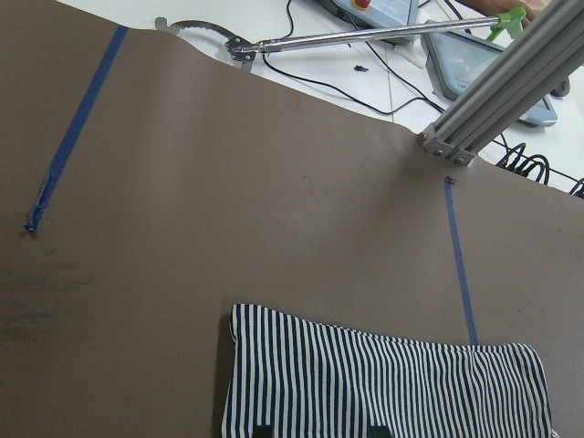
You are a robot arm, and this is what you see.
(1) Tell me how much more distant point (x=356, y=24) is than point (x=352, y=370).
Solution: Point (x=356, y=24) is farther by 18.8 inches.
(2) How far into the scene is point (x=432, y=361), counting from the camera?
Solution: Depth: 14.9 inches.
(3) How much distance lies between point (x=352, y=370) and point (x=356, y=24), point to point?
Solution: Roughly 27.4 inches.
